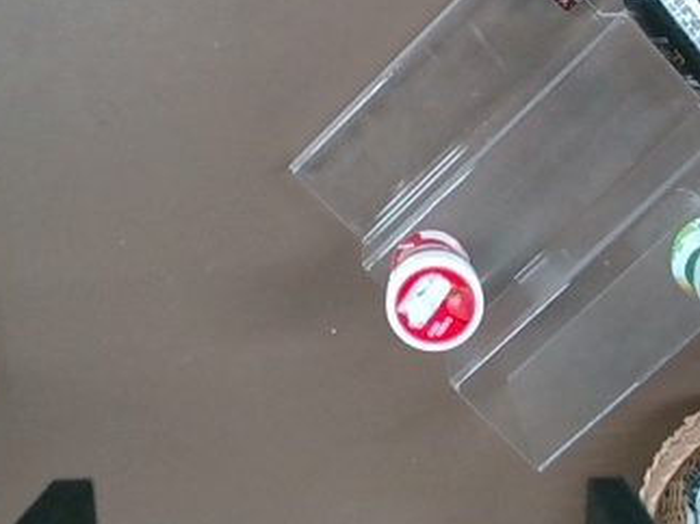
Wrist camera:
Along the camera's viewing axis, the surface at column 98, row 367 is 65.9 centimeters out.
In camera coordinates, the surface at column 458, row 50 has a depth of 58.1 centimeters.
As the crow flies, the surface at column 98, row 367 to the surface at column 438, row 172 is 29.1 centimeters.
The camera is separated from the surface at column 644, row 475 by 66.4 centimeters.
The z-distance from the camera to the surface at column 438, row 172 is 60.2 centimeters.
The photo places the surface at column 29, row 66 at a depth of 60.9 centimeters.
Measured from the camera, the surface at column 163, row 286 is 64.0 centimeters away.
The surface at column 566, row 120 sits 58.8 centimeters from the camera.
